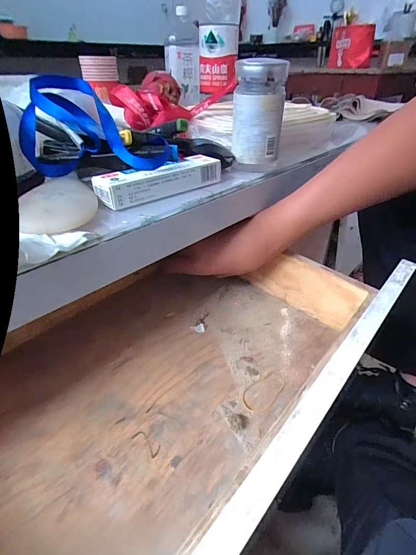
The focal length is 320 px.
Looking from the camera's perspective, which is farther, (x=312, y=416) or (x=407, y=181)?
(x=407, y=181)

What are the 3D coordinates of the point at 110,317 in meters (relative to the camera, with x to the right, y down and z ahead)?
(-0.122, 0.050, 0.399)

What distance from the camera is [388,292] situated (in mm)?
302

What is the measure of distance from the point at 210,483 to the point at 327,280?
0.819 feet

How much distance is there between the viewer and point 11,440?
10.84 inches

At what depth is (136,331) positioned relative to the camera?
388mm

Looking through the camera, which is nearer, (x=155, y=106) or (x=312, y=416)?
(x=312, y=416)

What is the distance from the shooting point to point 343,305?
1.255 ft

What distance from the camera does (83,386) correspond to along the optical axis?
32.3cm

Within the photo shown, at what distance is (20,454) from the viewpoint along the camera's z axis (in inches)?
10.49

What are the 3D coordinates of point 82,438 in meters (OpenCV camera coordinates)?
(-0.110, 0.141, 0.281)

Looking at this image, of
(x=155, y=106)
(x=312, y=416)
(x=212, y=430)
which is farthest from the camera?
(x=155, y=106)

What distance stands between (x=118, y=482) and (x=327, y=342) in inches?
10.52

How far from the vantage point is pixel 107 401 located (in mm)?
310

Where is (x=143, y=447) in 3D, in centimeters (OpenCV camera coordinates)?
(-5.6, 14.8, 27.8)

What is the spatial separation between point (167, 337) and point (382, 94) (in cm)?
262.0

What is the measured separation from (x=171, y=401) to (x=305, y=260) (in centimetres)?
22.8

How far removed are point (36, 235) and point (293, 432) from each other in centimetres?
21.1

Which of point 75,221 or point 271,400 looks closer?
point 75,221

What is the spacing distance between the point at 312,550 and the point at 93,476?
1.130 ft

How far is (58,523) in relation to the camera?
0.753ft

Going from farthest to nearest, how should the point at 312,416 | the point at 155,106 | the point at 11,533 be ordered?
the point at 155,106
the point at 11,533
the point at 312,416

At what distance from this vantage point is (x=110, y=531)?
0.228 m
